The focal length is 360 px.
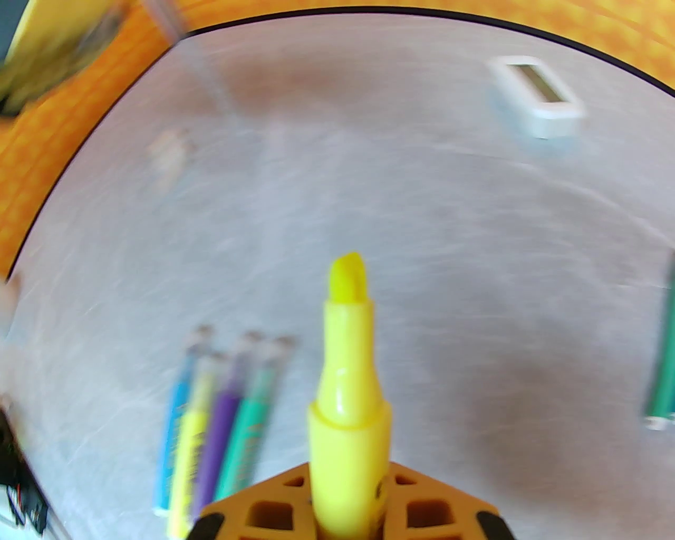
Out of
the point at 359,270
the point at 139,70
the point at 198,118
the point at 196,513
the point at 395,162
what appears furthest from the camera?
the point at 139,70

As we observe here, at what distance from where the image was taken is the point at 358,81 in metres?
0.29

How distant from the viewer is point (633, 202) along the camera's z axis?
181mm

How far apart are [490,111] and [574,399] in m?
0.22

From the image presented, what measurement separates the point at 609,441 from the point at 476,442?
3.31 inches

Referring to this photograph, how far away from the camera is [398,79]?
278 millimetres

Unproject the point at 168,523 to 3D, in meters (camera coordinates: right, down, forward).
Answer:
(-0.113, 0.152, 0.168)

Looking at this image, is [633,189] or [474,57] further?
[474,57]

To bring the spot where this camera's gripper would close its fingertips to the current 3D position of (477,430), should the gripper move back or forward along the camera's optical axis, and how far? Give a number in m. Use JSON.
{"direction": "forward", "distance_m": 0.075}

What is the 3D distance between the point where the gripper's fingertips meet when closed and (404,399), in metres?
0.10

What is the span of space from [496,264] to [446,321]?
47mm

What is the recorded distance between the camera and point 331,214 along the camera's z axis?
0.775 feet

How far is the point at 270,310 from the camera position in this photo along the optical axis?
22.1 cm

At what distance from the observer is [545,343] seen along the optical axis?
170 mm

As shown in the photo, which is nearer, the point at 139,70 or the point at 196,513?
the point at 196,513

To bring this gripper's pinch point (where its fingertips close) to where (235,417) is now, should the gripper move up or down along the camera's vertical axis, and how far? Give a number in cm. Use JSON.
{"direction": "down", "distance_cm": 2.6}

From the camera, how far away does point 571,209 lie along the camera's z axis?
193 mm

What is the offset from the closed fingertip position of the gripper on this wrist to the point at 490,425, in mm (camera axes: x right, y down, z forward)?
(76, 22, 73)

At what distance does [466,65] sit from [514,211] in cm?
17.6

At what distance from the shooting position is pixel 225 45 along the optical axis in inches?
16.33

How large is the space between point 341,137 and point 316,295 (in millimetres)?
134

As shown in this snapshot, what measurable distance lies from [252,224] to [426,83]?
0.20 meters

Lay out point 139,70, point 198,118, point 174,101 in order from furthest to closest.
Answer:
1. point 139,70
2. point 174,101
3. point 198,118

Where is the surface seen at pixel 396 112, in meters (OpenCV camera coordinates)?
(0.045, -0.146, 0.261)

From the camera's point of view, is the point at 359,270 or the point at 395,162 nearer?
the point at 359,270

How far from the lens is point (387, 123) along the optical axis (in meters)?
0.26

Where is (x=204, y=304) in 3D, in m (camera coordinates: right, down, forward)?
(-0.096, 0.010, 0.236)
